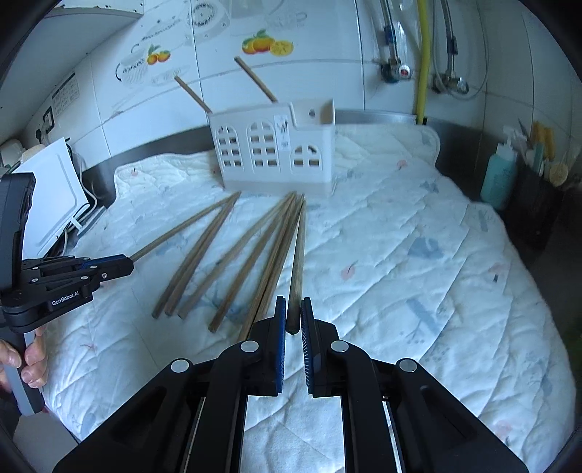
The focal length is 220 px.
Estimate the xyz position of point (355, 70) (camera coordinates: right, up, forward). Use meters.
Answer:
(0.127, 0.344, 0.320)

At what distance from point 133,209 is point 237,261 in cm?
32.6

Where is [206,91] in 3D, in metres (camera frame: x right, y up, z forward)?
(-0.174, 0.325, 0.359)

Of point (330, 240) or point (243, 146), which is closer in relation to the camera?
point (330, 240)

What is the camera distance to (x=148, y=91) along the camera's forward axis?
0.34 meters

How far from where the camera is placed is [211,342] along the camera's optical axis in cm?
16.3

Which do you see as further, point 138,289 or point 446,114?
point 446,114

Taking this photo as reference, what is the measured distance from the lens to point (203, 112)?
1.284 ft

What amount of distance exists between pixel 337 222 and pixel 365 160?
0.22 m

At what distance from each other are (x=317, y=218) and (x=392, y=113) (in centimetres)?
29.9

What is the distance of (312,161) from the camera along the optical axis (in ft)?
0.98

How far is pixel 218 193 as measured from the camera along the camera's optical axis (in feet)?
1.23

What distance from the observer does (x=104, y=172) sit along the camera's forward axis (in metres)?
0.46

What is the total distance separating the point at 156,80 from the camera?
12.83 inches

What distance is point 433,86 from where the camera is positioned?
1.003ft

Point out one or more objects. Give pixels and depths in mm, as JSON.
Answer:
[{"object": "white utensil holder", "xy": [273, 153], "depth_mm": 301}]

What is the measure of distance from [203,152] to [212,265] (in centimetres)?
27.9

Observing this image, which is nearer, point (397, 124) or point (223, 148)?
point (223, 148)
